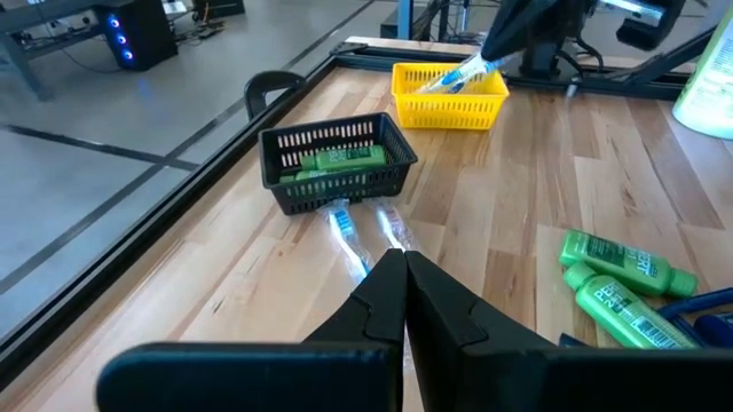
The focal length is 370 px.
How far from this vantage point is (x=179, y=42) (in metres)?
3.713

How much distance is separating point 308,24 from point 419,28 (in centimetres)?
263.4

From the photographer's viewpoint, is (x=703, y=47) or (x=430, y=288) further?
(x=703, y=47)

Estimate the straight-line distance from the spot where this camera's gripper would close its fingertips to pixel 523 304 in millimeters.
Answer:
237

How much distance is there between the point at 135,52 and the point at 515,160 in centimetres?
364.2

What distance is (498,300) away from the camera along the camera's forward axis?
0.310 m

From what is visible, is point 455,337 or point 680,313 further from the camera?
point 680,313

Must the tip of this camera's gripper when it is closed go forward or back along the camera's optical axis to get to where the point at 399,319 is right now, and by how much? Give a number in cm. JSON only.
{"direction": "back", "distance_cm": 4.3}

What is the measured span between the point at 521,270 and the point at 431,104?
10.26 inches

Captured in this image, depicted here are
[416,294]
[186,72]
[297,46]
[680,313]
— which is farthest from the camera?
[297,46]

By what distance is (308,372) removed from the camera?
0.035m

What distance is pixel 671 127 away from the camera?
0.516 meters

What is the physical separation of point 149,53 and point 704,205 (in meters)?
3.885

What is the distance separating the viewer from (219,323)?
11.88 inches

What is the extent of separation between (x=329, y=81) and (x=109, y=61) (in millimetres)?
3776

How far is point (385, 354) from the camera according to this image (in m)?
0.035

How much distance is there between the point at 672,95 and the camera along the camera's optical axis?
57.0cm

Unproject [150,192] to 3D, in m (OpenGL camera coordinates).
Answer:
(-1.121, 0.087, -1.893)

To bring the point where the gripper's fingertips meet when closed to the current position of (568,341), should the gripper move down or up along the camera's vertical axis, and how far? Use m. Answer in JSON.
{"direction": "down", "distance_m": 0.079}

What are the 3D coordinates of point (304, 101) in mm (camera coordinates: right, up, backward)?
(-107, 180, -613)

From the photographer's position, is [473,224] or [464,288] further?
[473,224]

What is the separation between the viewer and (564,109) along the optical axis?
56.8 centimetres

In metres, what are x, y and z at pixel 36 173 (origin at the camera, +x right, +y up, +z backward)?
(-1.877, 0.206, -2.070)

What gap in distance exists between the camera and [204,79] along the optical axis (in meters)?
3.039

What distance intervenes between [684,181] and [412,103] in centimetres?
33.4

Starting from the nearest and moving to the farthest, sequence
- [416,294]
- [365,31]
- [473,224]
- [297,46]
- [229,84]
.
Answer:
[416,294], [473,224], [229,84], [297,46], [365,31]

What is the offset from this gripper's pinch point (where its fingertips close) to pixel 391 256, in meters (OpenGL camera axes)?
(-0.004, 0.007, 0.011)
